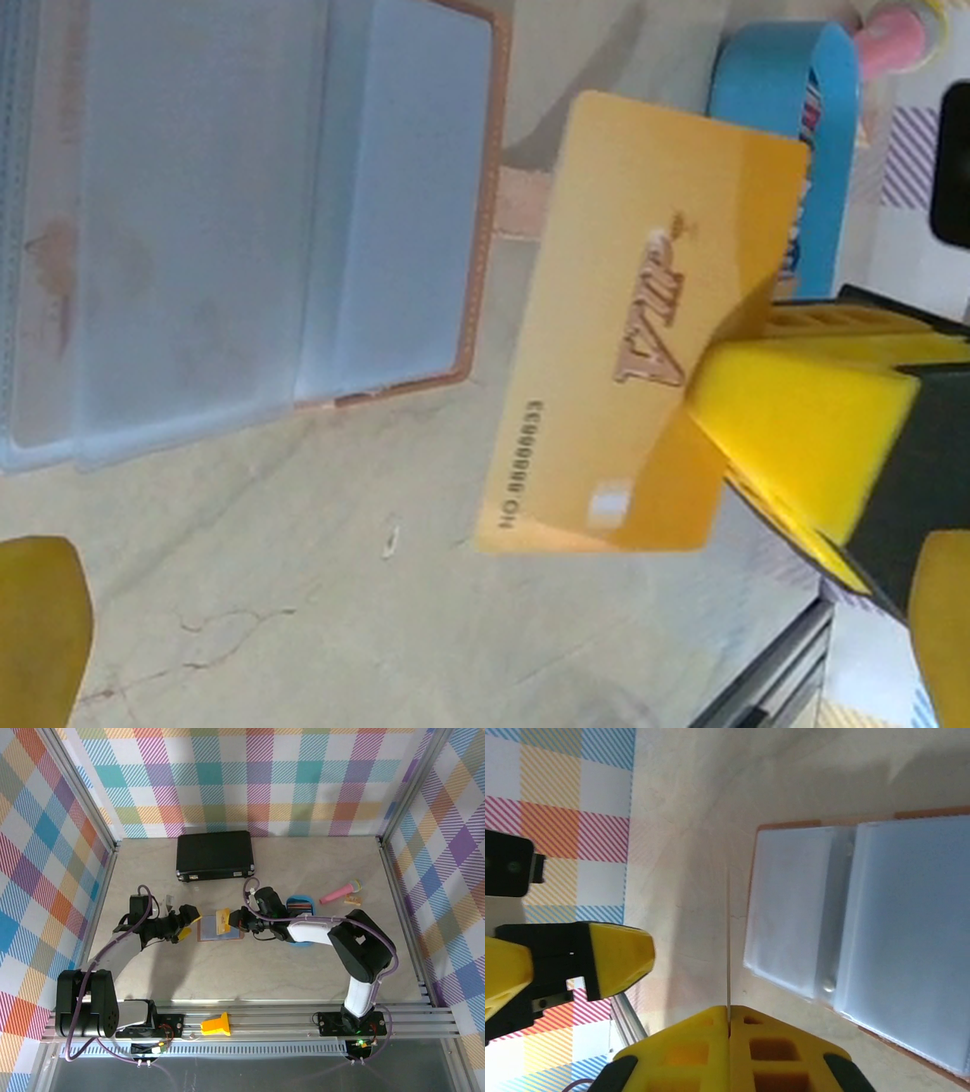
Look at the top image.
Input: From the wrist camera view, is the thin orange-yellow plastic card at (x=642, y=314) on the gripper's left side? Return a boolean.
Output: false
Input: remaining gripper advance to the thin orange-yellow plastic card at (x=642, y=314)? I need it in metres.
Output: 0.080 metres
